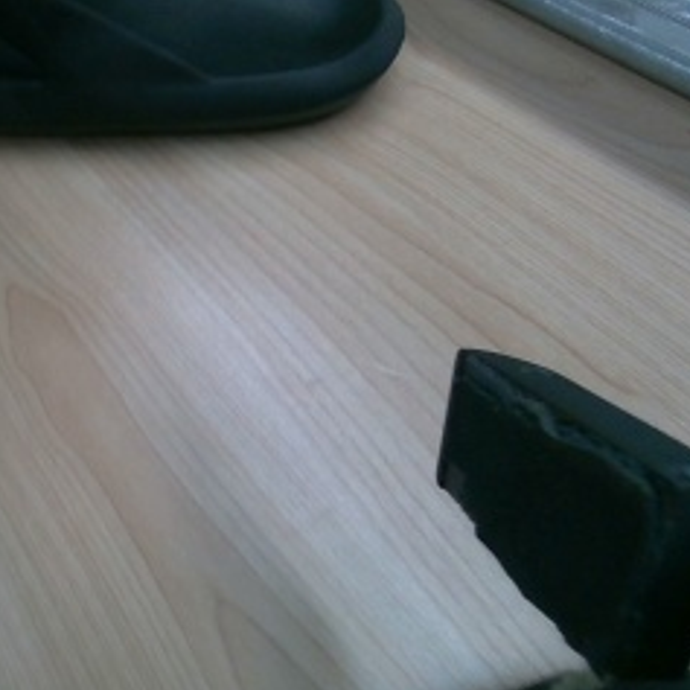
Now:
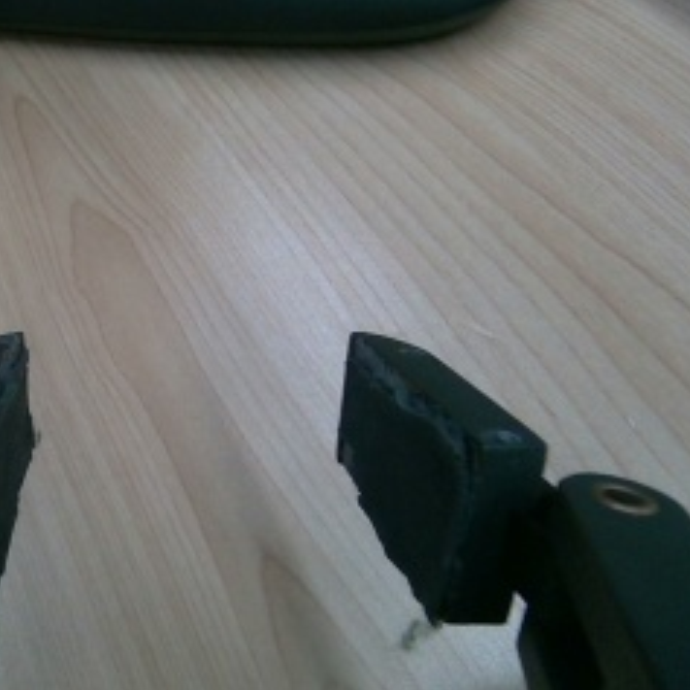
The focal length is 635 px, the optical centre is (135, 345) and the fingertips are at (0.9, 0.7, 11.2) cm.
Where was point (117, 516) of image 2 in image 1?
[75, 581]
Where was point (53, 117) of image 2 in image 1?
out of view
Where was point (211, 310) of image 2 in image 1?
[144, 375]
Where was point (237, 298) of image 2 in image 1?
[167, 362]
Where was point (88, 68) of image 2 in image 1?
[12, 164]
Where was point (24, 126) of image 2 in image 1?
out of view
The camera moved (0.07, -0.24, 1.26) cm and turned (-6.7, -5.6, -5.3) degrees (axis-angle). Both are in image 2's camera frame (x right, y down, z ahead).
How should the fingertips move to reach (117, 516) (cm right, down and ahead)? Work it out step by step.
In image 1: (75, 581)
Lens distortion: small
Corrected for the turn = (75, 581) rotated by (6.7, 5.6, 5.3) degrees = (121, 495)
Shift in y = 495 − 516 = -21 px
Pixels from centre = 495 − 345 = 150 px
Depth = (focal length × move down − pixels from centre × move ahead) ÷ shift = (635 × (-0.24) − 150 × 1.26) ÷ (-21) = (-152.4 − 189) ÷ (-21) = -341.4 ÷ (-21) = 16.3 cm
Right of the camera = (x − centre x) × depth ÷ focal length = (117 − 135) × 16.3 ÷ 635 = -0.5 cm
Down from the camera = (y − centre y) × depth ÷ focal length = (516 − 345) × 16.3 ÷ 635 = 4.4 cm
From the fingertips = (right, down, depth) − fingertips = (-0.5, 4.4, 16.3) − (0.9, 0.7, 11.2) = (-1.4, 3.7, 5.1) cm
Between the fingers? no
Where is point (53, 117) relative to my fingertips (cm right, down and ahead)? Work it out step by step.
In image 1: out of view, so can't triangulate
Depth ≈ 23.5 cm
Right of the camera = (x − centre x) × depth ÷ focal length = (53 − 135) × 23.5 ÷ 635 = -3.0 cm
Down from the camera = (y − centre y) × depth ÷ focal length = (117 − 345) × 23.5 ÷ 635 = -8.4 cm
From the fingertips = (right, down, depth) − fingertips = (-3.0, -8.4, 23.5) − (0.9, 0.7, 11.2) = (-3.9, -9.1, 12.3) cm
Between the fingers? no
